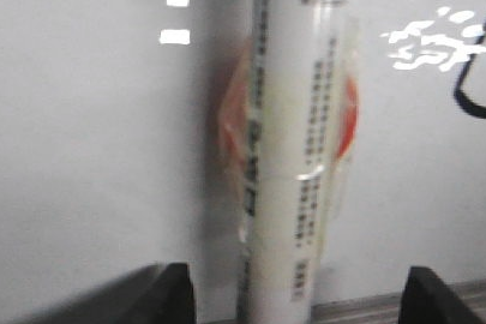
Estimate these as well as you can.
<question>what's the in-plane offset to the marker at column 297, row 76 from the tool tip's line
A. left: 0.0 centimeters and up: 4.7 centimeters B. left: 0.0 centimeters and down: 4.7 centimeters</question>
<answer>A.</answer>
